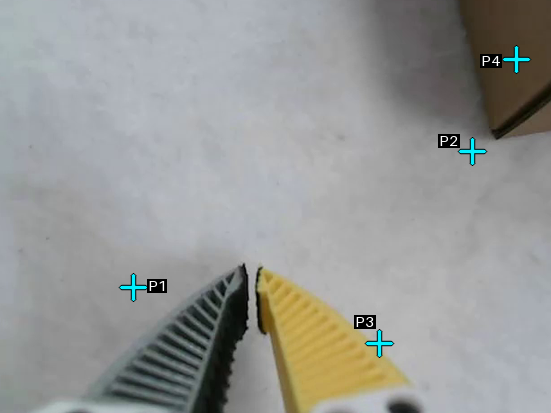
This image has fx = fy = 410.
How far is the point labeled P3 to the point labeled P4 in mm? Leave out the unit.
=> 118
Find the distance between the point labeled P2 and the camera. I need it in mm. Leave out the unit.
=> 173
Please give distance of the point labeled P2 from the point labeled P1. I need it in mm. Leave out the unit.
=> 158
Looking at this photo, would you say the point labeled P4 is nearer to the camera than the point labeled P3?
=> Yes
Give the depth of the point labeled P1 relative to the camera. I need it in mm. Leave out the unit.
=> 180
